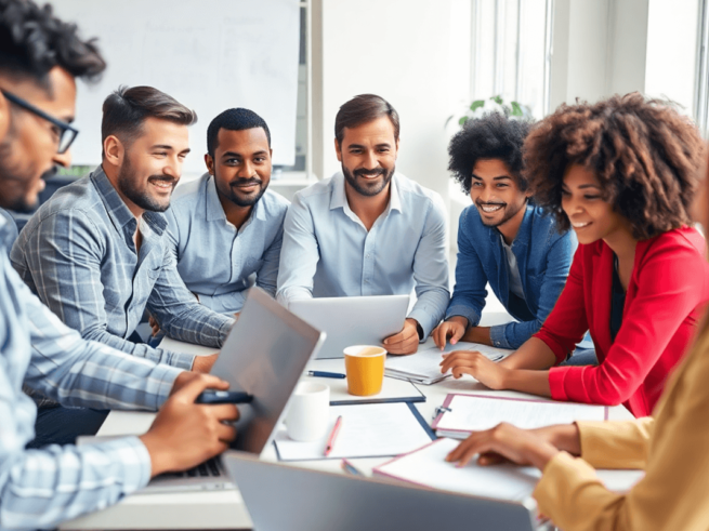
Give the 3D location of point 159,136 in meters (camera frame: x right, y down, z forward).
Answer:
(-0.54, -0.36, 2.07)

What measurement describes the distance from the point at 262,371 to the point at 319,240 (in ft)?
4.51

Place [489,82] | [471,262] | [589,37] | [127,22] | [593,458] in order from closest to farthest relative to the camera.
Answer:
[593,458], [471,262], [589,37], [127,22], [489,82]

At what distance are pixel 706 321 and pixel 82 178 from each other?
159 cm

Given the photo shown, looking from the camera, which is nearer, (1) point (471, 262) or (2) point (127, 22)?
(1) point (471, 262)

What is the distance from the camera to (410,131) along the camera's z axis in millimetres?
5096

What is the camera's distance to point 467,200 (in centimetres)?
536

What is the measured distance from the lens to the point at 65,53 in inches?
43.0

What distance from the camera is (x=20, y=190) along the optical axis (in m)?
1.05

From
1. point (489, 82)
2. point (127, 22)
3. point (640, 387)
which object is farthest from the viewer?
point (489, 82)

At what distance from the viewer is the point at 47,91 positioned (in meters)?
1.06

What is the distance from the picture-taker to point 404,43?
494 cm

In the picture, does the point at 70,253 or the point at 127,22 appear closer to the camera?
the point at 70,253

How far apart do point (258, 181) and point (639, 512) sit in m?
1.92

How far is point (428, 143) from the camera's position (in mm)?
5135

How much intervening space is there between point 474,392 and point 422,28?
3907mm

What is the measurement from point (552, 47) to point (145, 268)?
8.00ft

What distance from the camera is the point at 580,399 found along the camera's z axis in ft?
4.72

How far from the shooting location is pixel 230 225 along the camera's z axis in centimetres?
260

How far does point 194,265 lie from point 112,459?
5.29ft

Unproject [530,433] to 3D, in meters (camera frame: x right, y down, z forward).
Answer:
(0.29, 0.27, 1.20)

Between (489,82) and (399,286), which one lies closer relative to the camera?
(399,286)

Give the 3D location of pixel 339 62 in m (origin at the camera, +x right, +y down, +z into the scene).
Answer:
(-0.10, -1.34, 4.89)
